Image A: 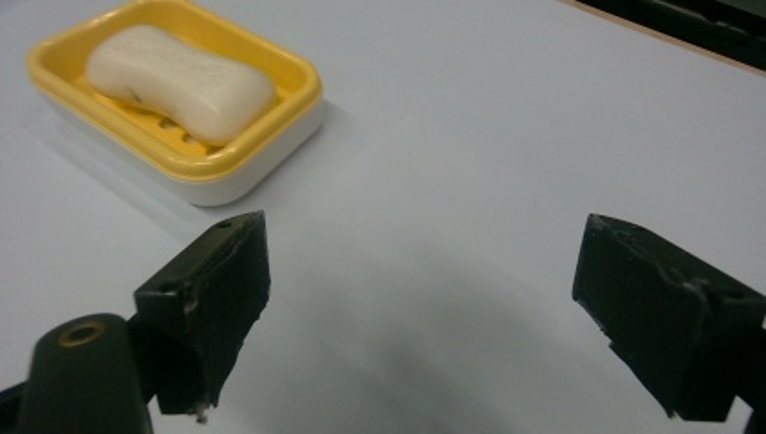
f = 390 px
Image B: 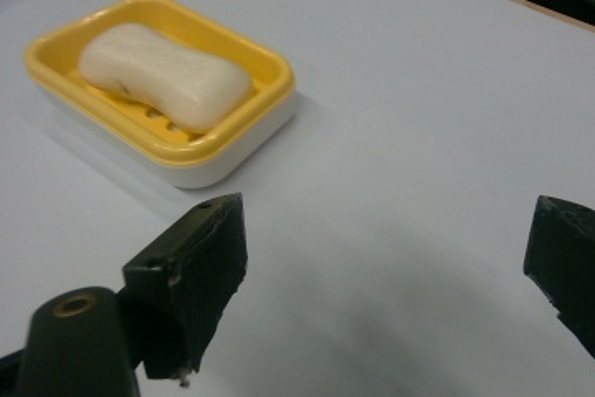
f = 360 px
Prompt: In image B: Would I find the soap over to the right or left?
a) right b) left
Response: b

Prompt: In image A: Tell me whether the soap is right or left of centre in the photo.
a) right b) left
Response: b

